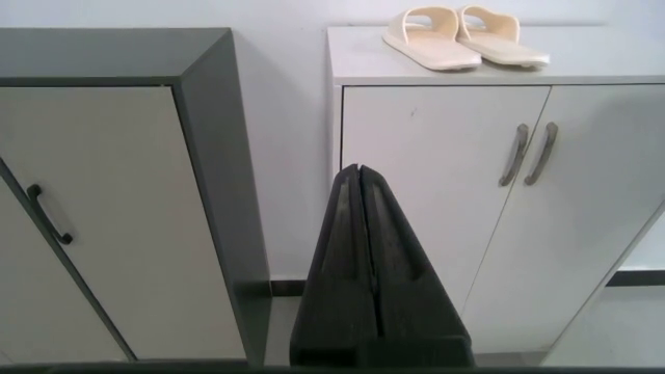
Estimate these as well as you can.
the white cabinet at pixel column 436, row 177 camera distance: 18.3 inches
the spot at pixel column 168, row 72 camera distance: 15.6 inches
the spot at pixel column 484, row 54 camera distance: 16.4 inches
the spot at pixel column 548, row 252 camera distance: 22.2 inches
